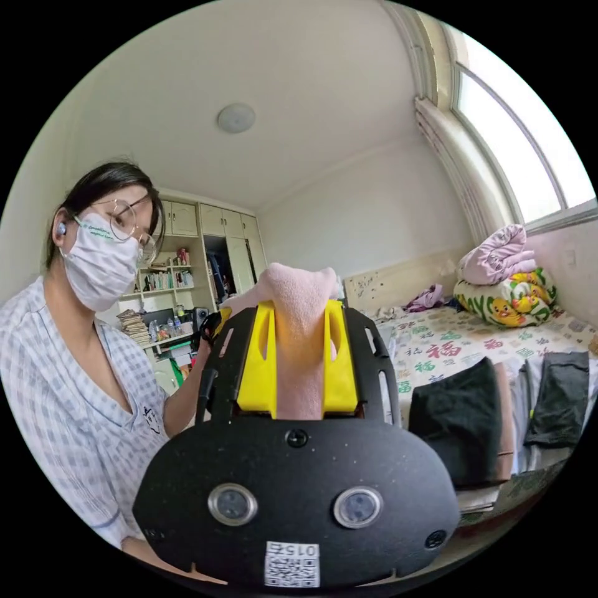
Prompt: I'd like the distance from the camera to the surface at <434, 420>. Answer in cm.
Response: 31.3

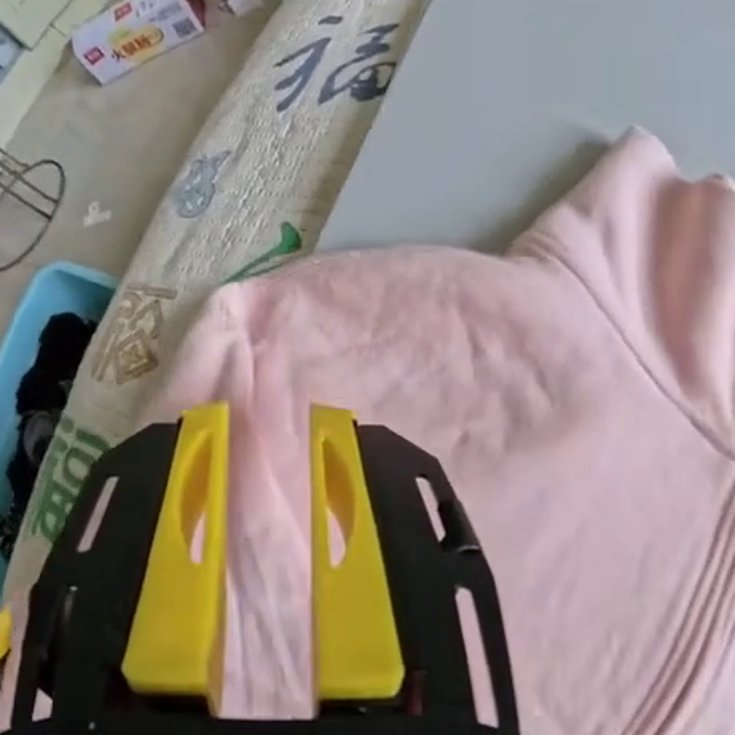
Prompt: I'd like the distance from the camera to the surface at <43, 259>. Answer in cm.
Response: 102.3

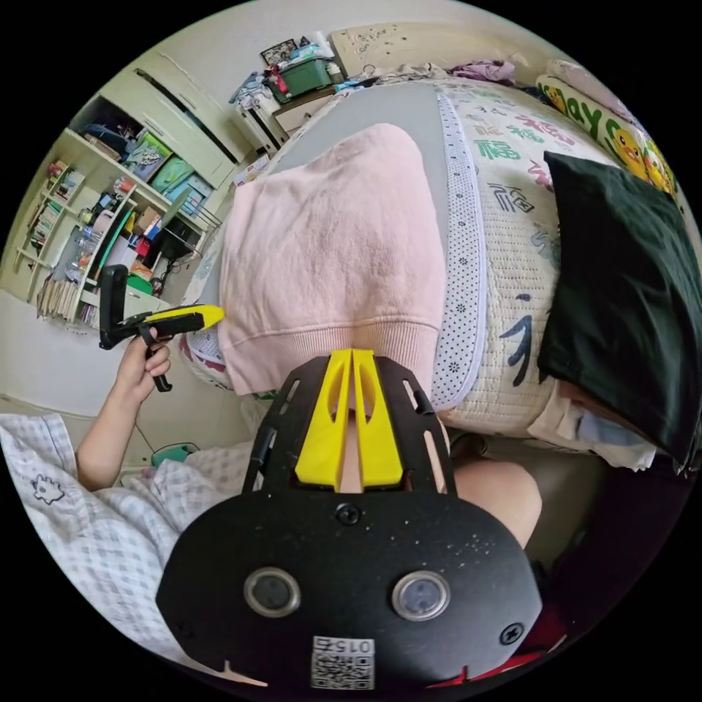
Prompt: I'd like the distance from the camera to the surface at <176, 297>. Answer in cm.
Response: 150.3

